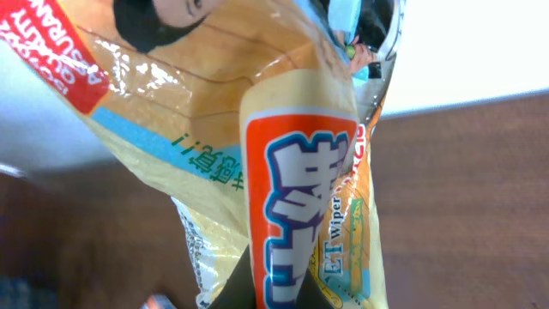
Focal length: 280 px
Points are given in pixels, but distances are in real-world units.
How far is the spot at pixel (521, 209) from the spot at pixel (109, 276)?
Around 496mm.
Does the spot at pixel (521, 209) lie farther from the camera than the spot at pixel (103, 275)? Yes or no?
No.
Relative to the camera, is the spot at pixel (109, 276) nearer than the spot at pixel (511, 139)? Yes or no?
No.
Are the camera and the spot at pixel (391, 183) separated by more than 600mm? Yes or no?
No.
